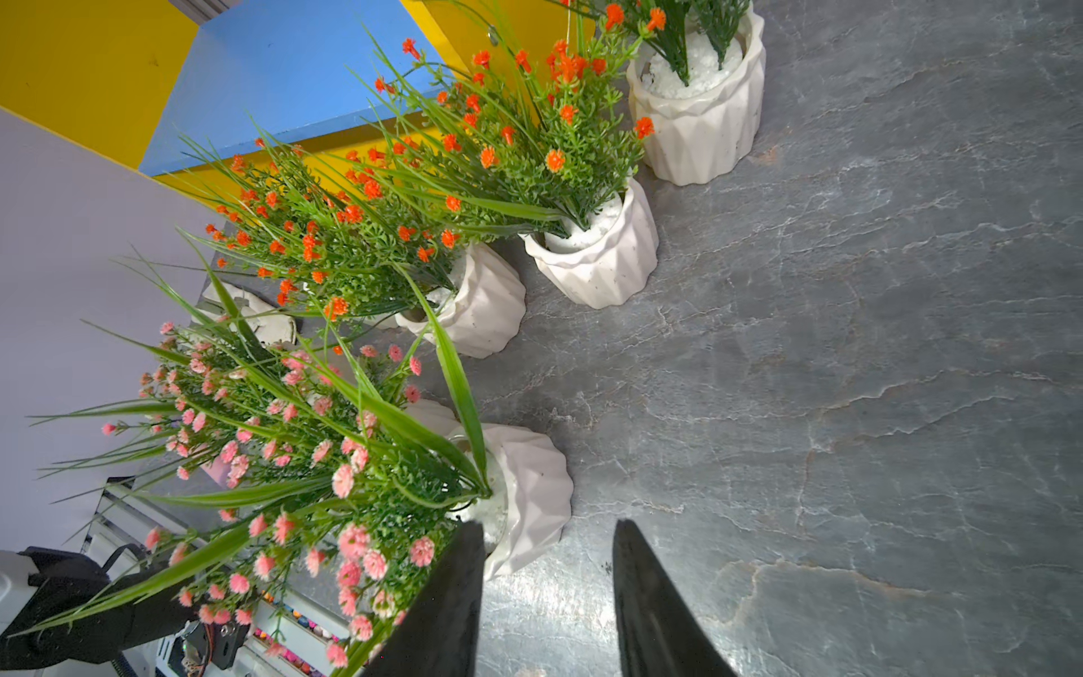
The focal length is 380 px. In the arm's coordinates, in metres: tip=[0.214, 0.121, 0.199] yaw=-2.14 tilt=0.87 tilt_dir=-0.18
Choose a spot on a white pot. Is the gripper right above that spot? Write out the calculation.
White pot: pixel (599, 273)
Where the gripper would land: (659, 495)
Offset right in the image ≈ -0.019 m
Offset up in the image ≈ 0.133 m
Image right, in the arm's axes = (cos(yaw), sin(yaw)) = (cos(-2.14), sin(-2.14)) = (-0.539, -0.842)
Image up, in the arm's axes = (-sin(yaw), cos(yaw)) = (0.842, -0.539)
Move = offset right × image right + offset up × image up = -0.019 × (-0.539, -0.842) + 0.133 × (0.842, -0.539) = (0.122, -0.056) m
Target = tip + move = (0.214, 0.121) + (0.122, -0.056) = (0.336, 0.065) m
Distance to move = √(0.122² + (-0.056)²) = 0.134 m
Lined up (within 0.02 m)? 0.134 ≥ 0.02, so no
